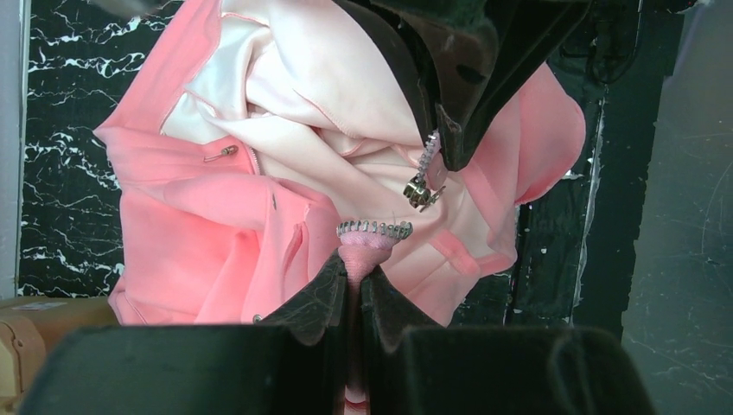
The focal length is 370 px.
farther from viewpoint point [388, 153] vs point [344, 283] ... point [388, 153]
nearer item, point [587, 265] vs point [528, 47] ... point [528, 47]
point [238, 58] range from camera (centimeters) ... 45
